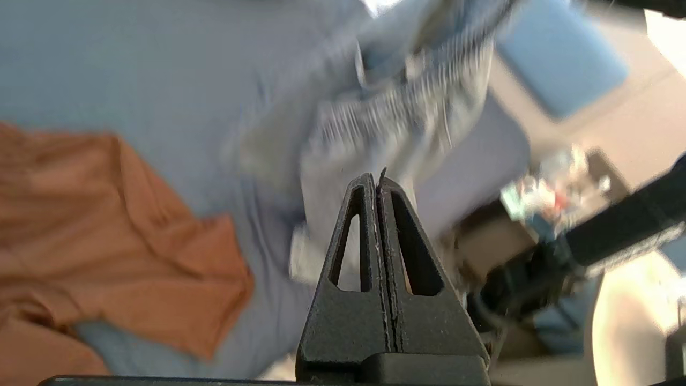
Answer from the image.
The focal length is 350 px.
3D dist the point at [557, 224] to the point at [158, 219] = 129 cm
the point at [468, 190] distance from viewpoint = 106 cm
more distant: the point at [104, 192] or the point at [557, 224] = the point at [557, 224]
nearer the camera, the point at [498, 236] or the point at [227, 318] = the point at [227, 318]
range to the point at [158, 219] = 57 cm
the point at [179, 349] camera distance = 51 cm
